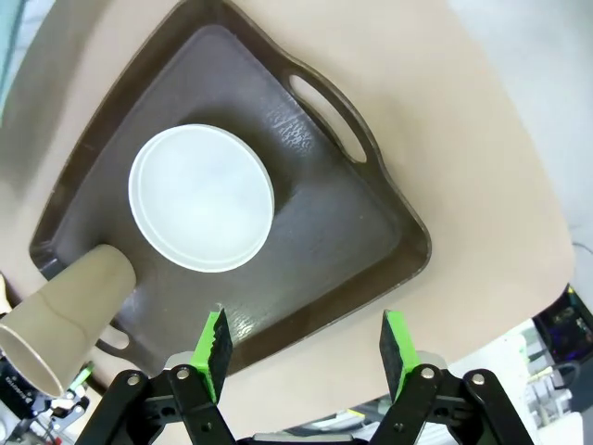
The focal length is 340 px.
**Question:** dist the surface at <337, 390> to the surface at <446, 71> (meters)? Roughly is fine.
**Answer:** 0.38 metres

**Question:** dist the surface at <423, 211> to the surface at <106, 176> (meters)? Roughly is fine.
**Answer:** 0.30 metres

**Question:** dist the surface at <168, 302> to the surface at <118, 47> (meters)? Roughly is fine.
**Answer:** 0.27 metres

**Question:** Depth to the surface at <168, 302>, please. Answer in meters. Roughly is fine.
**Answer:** 0.36 metres

